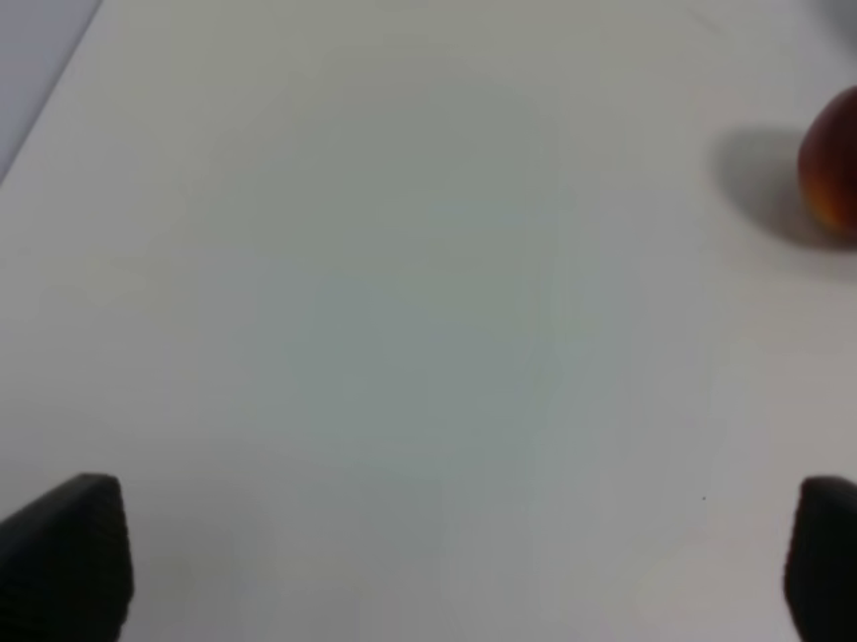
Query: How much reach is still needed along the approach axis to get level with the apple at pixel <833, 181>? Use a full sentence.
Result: The remaining forward travel before the fingers are even with the apple at pixel <833, 181> is 0.286 meters.
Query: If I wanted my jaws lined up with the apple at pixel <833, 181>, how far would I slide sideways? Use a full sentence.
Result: The TCP must translate sideways to align with the apple at pixel <833, 181>, by 0.189 meters right.
